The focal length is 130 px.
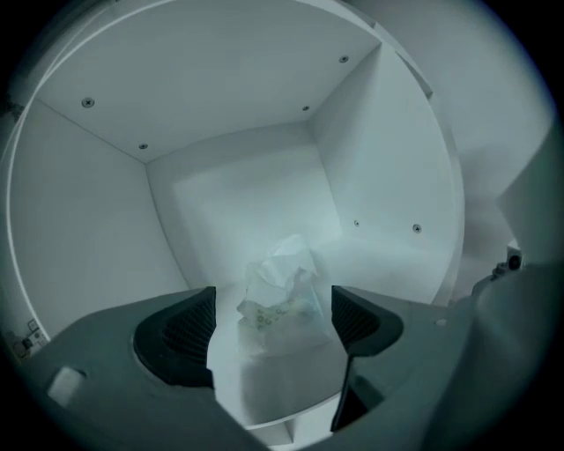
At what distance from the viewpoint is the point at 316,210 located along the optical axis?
30.9 centimetres

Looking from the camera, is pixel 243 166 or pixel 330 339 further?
pixel 243 166

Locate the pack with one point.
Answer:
(280, 296)

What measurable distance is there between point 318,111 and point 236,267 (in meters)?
0.39

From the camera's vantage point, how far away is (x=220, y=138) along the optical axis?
23.5 centimetres

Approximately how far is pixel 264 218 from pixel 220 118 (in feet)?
0.68

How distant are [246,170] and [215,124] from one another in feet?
0.35

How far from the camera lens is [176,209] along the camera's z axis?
0.731ft

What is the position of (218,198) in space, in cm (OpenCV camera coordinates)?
(-12.1, -5.0, 24.7)

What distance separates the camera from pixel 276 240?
286 mm

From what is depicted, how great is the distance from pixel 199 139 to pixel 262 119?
0.13 meters

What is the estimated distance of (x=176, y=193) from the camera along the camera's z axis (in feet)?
0.72

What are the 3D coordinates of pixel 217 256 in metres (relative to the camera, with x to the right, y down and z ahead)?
(-0.128, 0.068, 0.253)

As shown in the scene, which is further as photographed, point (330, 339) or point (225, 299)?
point (225, 299)

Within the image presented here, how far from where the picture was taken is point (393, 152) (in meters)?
0.15

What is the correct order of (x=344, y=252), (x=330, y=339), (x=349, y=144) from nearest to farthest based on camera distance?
(x=330, y=339)
(x=349, y=144)
(x=344, y=252)

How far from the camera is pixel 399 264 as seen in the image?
16.2 centimetres

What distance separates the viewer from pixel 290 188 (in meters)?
0.29
